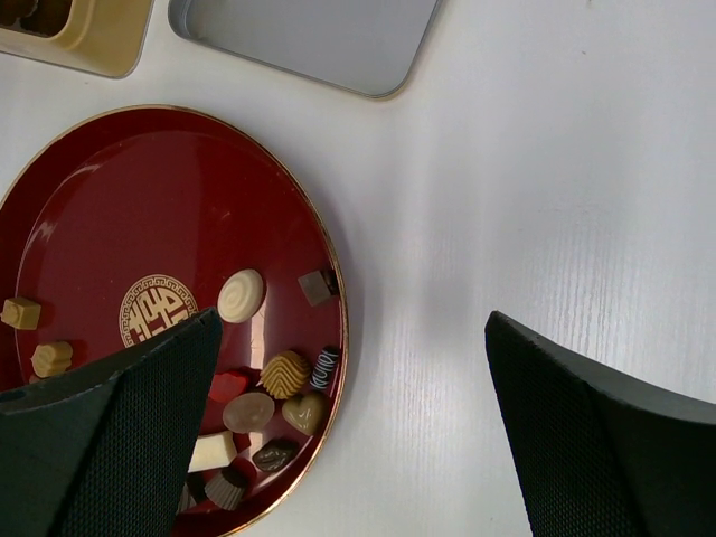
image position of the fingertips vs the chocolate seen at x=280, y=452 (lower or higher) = higher
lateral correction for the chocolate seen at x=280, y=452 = left
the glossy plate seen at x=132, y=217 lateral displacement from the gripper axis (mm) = left: 168
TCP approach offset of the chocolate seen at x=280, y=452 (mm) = 8
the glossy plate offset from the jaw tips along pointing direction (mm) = 155
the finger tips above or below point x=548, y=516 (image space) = above
